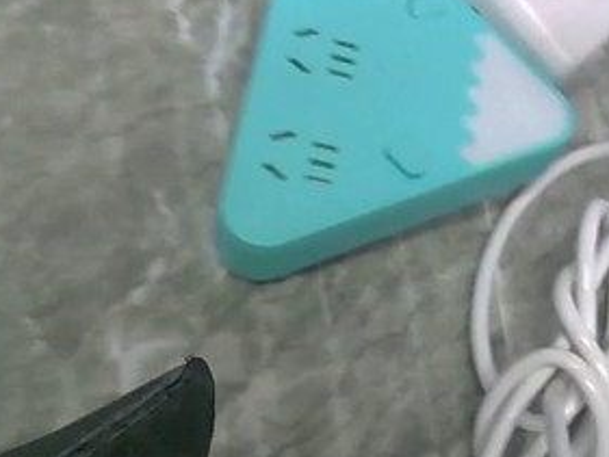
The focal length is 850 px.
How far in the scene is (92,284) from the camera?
28.1 centimetres

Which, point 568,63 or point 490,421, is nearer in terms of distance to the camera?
point 490,421

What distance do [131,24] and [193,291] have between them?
99 millimetres

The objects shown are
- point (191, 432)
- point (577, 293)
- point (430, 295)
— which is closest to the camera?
point (191, 432)

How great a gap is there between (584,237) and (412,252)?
65 millimetres

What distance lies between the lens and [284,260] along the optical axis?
0.931 ft

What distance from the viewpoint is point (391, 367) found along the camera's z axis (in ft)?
0.99

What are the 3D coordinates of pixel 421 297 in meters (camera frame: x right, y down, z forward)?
(0.044, 0.026, 0.317)

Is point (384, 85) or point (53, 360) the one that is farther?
point (384, 85)

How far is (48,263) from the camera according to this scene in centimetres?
27.9

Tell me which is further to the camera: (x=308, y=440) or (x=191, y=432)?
(x=308, y=440)

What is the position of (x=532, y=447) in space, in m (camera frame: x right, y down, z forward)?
(0.082, 0.079, 0.294)

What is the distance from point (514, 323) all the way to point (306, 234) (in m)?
0.10

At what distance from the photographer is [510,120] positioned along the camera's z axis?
300 millimetres

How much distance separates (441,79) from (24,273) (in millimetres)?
151

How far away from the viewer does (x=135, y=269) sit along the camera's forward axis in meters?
0.29

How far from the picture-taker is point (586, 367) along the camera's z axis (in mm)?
276

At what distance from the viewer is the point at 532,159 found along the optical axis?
11.79 inches

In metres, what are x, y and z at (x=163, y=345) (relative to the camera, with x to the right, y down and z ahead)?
(-0.044, 0.038, 0.281)

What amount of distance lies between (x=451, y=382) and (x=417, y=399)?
0.64 inches

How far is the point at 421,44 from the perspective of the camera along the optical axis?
0.31 metres

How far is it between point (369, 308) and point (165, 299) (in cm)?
7.1

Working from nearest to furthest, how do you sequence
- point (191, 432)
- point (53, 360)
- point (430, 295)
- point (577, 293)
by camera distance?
point (191, 432)
point (53, 360)
point (577, 293)
point (430, 295)
